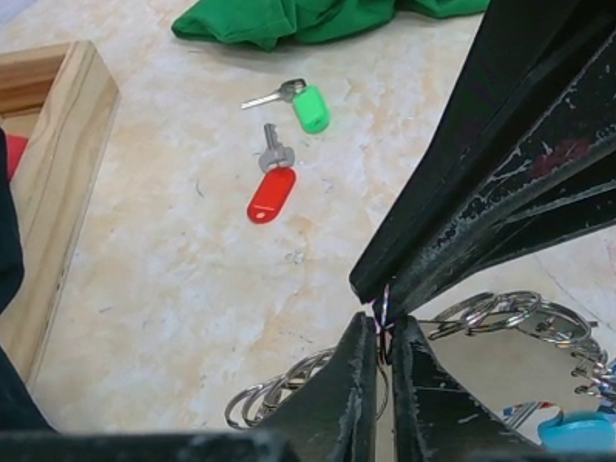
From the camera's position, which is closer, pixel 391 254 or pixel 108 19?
pixel 391 254

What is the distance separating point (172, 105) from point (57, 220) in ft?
0.472

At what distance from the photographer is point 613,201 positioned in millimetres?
139

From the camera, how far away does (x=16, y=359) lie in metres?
0.337

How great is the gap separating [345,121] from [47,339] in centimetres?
24.0

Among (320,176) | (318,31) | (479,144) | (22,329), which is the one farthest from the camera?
(318,31)

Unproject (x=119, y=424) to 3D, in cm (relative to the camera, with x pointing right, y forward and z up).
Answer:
(-9.6, 32.1, -10.0)

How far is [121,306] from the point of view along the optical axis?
0.374m

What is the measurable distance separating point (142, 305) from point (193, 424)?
0.290 ft

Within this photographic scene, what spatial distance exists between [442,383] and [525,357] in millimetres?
66

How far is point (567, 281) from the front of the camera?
1.030 ft

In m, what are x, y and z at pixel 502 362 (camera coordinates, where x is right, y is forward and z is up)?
(0.051, 0.154, -0.035)

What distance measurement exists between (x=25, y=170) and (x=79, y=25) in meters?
0.287

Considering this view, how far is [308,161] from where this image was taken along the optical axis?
0.423 m

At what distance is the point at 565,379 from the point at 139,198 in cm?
33.8

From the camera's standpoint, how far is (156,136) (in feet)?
1.567

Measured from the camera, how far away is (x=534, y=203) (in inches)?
4.78

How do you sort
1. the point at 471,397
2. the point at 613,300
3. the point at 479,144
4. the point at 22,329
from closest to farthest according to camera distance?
the point at 471,397 → the point at 479,144 → the point at 613,300 → the point at 22,329

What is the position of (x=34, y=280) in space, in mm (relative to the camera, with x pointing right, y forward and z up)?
(-156, 366, -29)

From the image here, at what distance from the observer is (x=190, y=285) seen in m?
0.373

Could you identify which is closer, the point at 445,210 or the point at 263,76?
the point at 445,210

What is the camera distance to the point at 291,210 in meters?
0.395
